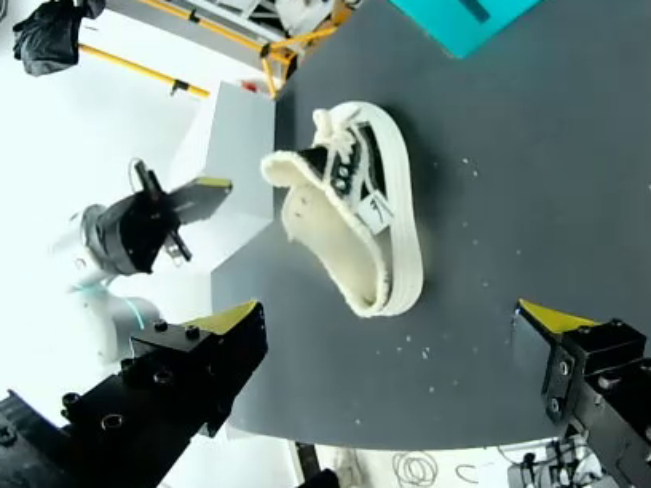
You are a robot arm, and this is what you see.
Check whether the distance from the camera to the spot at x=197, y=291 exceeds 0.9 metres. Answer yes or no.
Yes
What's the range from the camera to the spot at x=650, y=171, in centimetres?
15.5 centimetres
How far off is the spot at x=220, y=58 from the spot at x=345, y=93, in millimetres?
2007 millimetres
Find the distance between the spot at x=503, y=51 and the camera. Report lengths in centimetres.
26.6 centimetres
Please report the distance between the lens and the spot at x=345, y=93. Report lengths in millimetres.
483 millimetres
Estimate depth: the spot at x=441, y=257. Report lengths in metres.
0.309 metres
